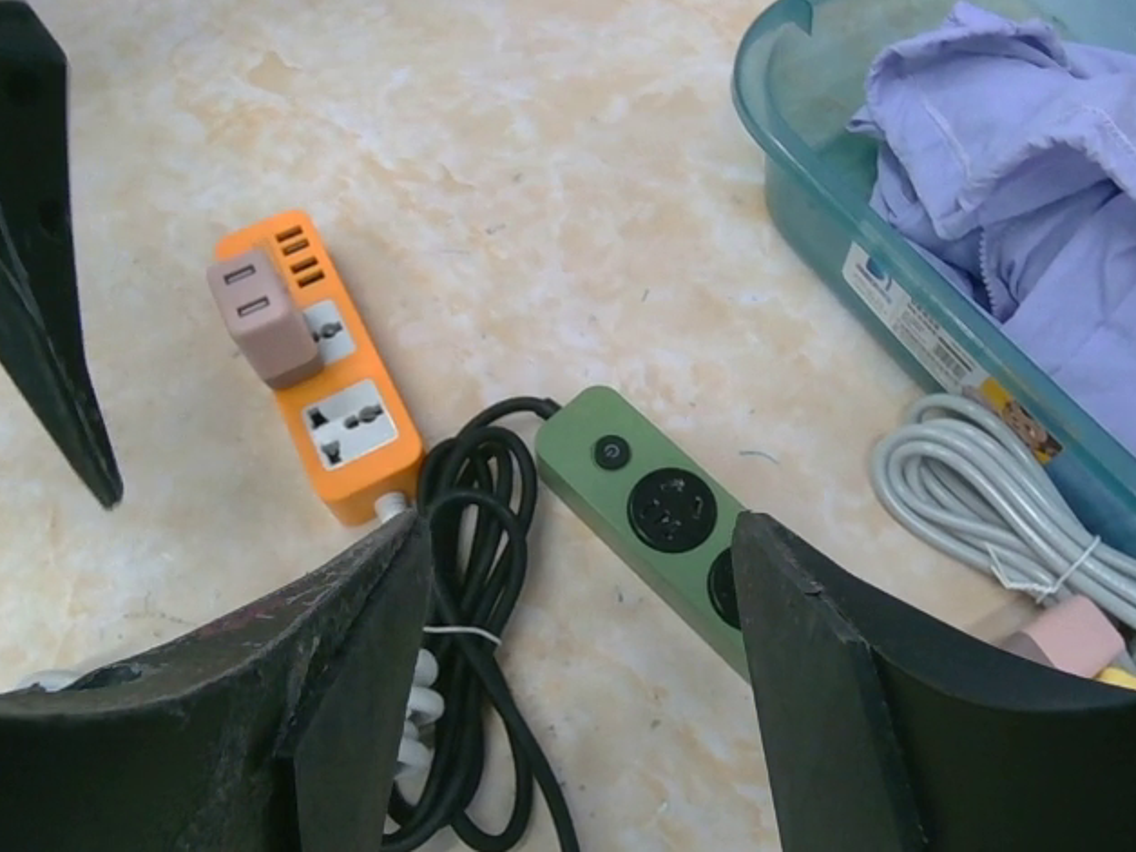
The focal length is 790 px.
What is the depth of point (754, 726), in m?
0.31
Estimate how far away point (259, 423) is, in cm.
37.0
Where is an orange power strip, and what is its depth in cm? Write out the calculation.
Pixel: (288, 312)
Endpoints: (274, 392), (372, 343)
Size in pixels = sqrt((372 - 274)^2 + (392 - 343)^2) = 110 px
Physical size: about 4.7 cm
Depth = focal length * physical size / size in pixels = 790 * 4.7 / 110 = 33.8 cm
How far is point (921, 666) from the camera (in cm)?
7.7
